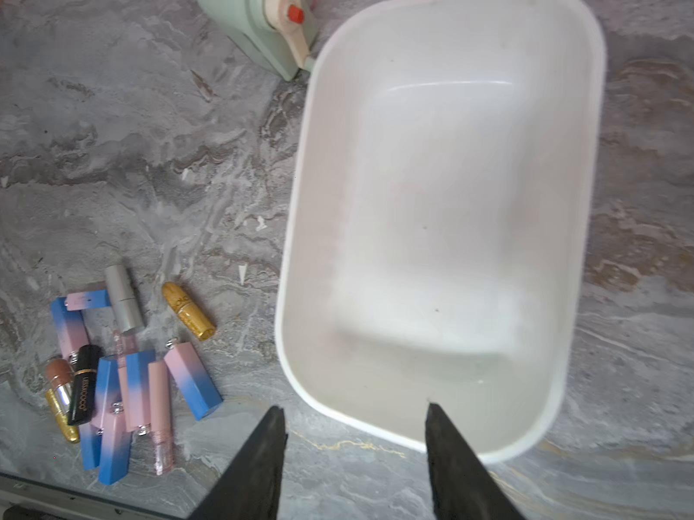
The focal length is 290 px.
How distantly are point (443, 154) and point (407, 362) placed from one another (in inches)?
6.13

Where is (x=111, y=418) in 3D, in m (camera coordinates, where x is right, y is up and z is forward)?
(-0.254, -0.160, 0.326)

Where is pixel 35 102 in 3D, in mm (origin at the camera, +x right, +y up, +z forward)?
(-474, 224, 460)

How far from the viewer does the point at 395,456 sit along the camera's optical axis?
0.756 feet

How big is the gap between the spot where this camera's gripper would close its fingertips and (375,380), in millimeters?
140

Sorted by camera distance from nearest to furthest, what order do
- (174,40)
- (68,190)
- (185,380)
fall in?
(185,380)
(174,40)
(68,190)

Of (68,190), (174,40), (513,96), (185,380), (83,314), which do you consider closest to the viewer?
(513,96)

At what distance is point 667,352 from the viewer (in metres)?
0.17

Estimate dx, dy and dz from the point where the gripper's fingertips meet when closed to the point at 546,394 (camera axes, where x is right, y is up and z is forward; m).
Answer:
(0.097, -0.014, 0.048)

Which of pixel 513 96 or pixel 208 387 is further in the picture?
pixel 208 387

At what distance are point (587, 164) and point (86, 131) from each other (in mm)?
555

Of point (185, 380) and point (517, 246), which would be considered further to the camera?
point (185, 380)

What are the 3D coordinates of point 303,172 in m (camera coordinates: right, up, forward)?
(-0.029, 0.056, 0.199)

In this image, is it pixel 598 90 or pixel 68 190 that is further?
pixel 68 190

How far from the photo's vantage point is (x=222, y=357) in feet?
0.99

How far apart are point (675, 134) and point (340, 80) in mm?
223

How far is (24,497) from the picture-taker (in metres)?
0.41

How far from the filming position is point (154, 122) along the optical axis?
1.173ft

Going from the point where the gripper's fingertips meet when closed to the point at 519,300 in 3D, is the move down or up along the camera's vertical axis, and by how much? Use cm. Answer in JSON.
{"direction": "up", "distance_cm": 2.3}

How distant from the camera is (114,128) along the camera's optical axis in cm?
38.5

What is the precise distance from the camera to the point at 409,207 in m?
0.23

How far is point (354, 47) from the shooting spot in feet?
0.67

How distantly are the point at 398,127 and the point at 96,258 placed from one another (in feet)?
1.32

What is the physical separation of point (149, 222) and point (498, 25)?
38.2 centimetres

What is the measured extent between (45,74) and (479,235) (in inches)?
25.66

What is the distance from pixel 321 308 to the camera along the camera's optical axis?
24.2 centimetres

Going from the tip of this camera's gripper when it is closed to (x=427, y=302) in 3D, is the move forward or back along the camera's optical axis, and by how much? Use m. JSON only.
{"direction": "forward", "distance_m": 0.130}
